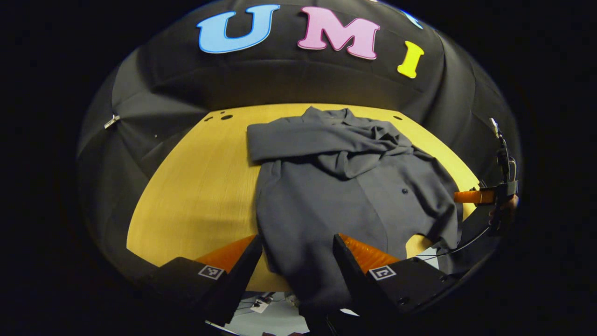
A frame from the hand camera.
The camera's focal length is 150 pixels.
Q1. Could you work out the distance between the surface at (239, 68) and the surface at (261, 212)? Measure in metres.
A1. 0.612 m

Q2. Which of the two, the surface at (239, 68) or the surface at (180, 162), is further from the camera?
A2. The surface at (239, 68)

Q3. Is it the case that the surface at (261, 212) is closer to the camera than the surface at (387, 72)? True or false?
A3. True

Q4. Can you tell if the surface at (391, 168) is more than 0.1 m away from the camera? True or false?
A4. True

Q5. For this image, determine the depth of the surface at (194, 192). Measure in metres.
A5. 0.229 m

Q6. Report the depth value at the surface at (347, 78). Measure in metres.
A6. 0.525 m

